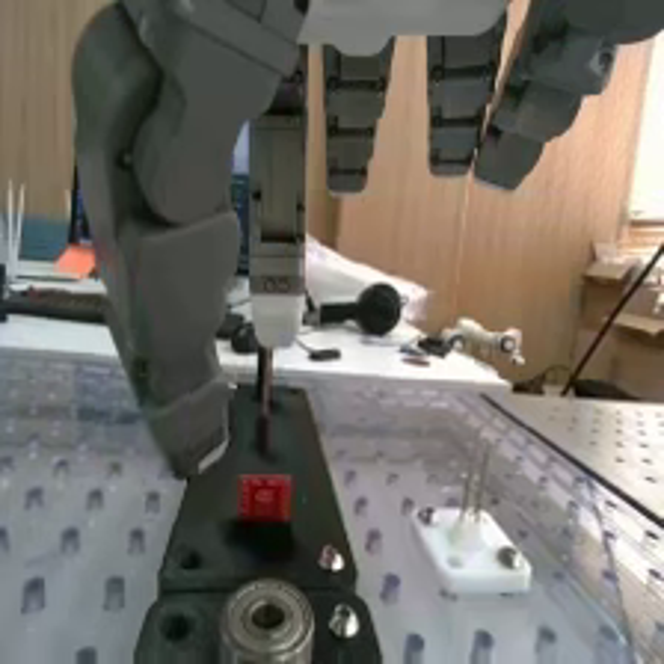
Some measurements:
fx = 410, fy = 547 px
1. Give me the depth of the red block at (265, 496). (in centimeters) Use a full sentence.
Along the camera's viewing axis, the red block at (265, 496) is 15 centimeters out.
2. Pixel (532, 612) and pixel (410, 238): which of them is farther from the lens? Use a full sentence.
For pixel (532, 612) versus pixel (410, 238), the deeper object is pixel (410, 238).
3. Pixel (271, 549) closer than 6.6 centimeters to the lens?
No
4. I'd like the distance from the camera to pixel (203, 529). (in centimeters) Use a full sentence.
Pixel (203, 529) has a depth from the camera of 16 centimeters.
5. how far away is pixel (42, 200) from the camera in this shot
(in centimeters) Use a full sentence.
The range from the camera to pixel (42, 200) is 244 centimeters.
